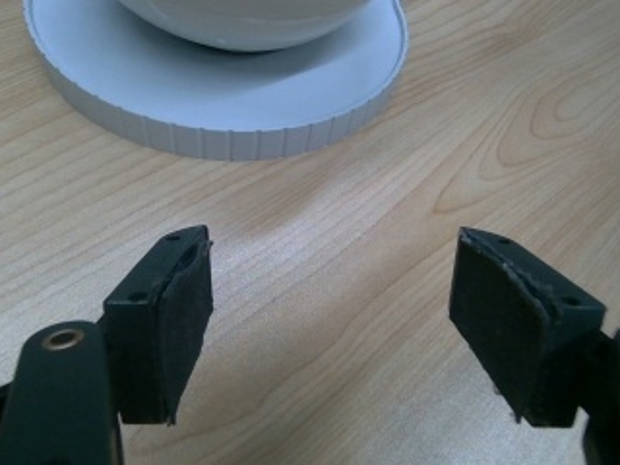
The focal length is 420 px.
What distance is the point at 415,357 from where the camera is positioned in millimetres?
135

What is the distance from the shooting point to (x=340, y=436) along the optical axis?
11.8 centimetres

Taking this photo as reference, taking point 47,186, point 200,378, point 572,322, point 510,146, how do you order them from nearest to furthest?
1. point 572,322
2. point 200,378
3. point 47,186
4. point 510,146

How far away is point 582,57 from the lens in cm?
24.5

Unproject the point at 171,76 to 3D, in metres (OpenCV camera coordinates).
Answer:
(-0.054, -0.061, 0.162)

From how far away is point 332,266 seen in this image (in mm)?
146

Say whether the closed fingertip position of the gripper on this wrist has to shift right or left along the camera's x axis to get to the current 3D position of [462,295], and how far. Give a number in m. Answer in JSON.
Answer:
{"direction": "right", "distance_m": 0.029}

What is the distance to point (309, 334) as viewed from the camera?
132mm

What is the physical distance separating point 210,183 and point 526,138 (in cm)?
14.7

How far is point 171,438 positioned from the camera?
0.11 metres

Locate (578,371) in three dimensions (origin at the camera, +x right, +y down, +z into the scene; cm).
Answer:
(4.3, 2.3, 7.0)

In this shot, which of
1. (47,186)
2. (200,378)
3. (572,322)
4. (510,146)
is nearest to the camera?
(572,322)

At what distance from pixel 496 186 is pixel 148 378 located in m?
0.16

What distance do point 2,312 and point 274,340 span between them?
8.0 centimetres

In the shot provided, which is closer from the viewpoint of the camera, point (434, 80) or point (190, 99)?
point (190, 99)

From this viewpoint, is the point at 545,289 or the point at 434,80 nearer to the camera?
the point at 545,289

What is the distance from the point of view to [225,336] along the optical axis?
0.416 feet

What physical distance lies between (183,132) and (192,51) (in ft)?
0.14

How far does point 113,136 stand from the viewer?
0.16 m

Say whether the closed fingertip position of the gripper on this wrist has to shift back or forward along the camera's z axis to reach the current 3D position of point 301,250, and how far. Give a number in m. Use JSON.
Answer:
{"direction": "forward", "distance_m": 0.033}

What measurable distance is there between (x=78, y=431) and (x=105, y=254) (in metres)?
0.10

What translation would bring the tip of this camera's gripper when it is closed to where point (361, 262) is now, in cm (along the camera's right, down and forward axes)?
(1.3, 0.3, 3.5)

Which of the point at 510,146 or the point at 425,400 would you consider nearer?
the point at 425,400

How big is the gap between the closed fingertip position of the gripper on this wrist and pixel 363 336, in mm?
35

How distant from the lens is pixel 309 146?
169mm

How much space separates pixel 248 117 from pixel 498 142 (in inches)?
4.51

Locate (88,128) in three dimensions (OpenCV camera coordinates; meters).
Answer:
(-0.085, -0.040, 0.157)
